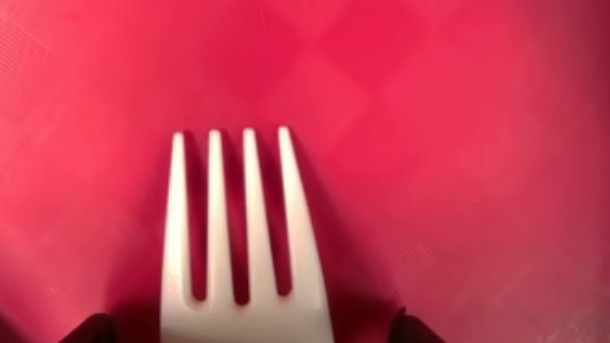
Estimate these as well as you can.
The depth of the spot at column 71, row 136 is 8.7 centimetres.
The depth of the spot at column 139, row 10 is 8.2 centimetres.
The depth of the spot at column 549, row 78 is 9.1 centimetres.
